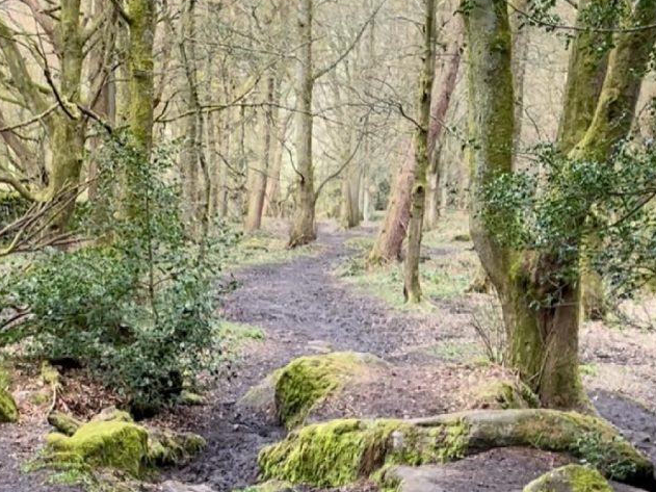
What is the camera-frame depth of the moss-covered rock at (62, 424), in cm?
825.0
